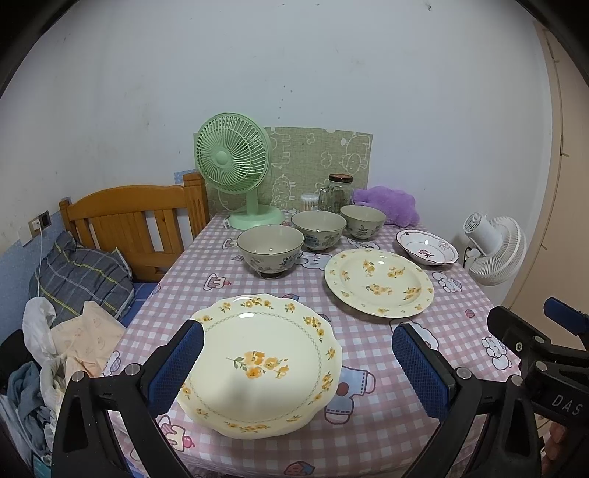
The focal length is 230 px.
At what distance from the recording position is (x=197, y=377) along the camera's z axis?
0.231m

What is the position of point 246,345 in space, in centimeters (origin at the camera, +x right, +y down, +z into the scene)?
(-6.9, 12.0, 28.5)

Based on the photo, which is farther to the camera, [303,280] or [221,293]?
[303,280]

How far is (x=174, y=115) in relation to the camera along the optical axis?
0.579 m

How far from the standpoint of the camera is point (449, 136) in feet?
1.941

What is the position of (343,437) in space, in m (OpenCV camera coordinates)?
(0.050, 0.194, 0.182)

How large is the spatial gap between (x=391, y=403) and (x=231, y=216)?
618 mm

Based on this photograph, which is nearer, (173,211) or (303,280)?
(303,280)

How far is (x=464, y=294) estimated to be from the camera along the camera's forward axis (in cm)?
38.1

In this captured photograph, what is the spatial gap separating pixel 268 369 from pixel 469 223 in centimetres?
80.1

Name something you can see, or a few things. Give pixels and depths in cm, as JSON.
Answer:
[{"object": "scalloped plate", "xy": [258, 364], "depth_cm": 26.1}]

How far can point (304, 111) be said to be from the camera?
0.595m

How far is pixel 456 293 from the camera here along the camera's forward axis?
15.21 inches

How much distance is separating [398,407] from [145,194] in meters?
0.947

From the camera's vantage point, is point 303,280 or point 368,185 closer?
point 303,280

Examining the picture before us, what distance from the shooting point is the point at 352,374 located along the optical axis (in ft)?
0.837

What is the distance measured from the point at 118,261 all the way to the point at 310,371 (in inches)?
38.71

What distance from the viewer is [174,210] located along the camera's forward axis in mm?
745
